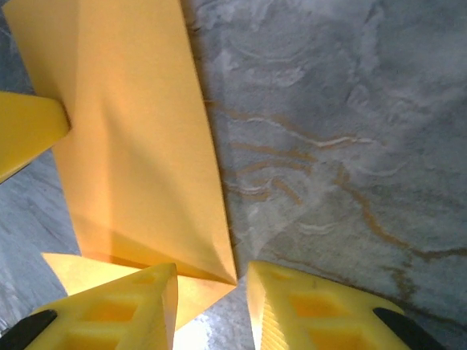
the orange-yellow paper near [99, 30] L/R of the jaws - left
gripper approach distance the orange-yellow paper near [99, 30] - 3.4 cm
